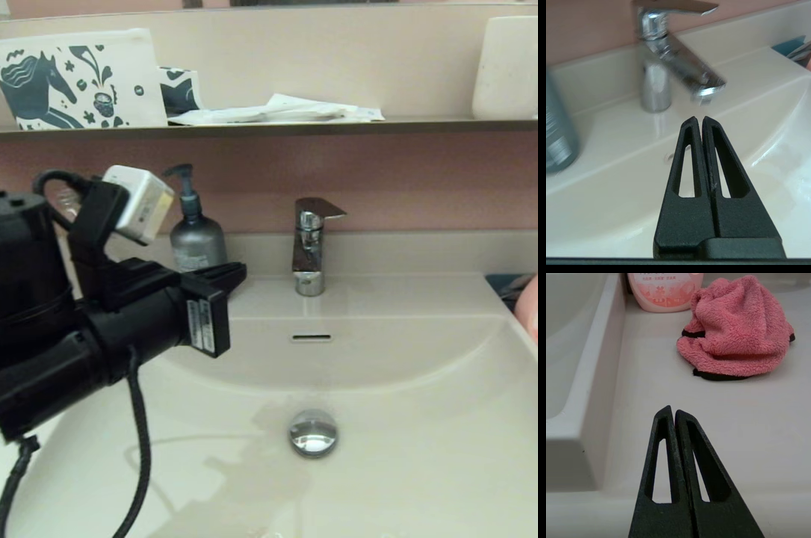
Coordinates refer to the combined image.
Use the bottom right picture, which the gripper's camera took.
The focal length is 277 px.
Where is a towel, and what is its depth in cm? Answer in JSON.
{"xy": [736, 329], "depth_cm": 28.1}
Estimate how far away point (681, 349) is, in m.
0.32
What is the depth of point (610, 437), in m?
0.25
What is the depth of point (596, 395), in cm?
22.6
